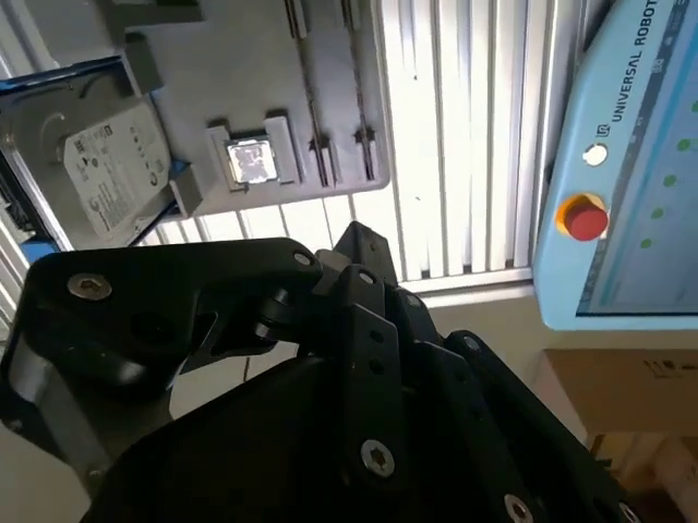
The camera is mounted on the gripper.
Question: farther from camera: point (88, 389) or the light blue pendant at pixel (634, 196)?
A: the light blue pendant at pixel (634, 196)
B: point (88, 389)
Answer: A

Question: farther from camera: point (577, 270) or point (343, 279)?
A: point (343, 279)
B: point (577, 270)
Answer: B

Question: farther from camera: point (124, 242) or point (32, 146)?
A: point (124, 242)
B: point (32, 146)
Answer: A

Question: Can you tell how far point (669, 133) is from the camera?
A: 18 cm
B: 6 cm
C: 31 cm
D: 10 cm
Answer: C

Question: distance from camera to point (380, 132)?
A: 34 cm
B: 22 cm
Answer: A

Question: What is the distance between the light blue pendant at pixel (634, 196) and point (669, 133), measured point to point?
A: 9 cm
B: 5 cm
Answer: B

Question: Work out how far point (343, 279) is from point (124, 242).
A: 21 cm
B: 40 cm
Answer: A

